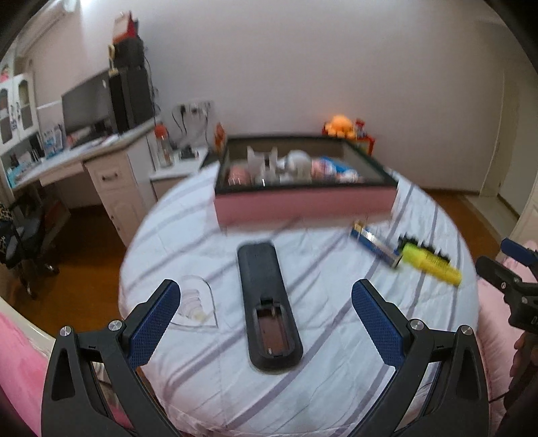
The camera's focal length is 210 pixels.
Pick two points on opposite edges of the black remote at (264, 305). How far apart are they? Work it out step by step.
True span ≈ 4.1 cm
Opposite edges: (244, 308), (289, 303)
Span in pixels = √((289 − 244)² + (308 − 303)²) = 45 px
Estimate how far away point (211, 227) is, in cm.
28.2
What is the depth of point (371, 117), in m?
1.27
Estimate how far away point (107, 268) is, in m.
1.07
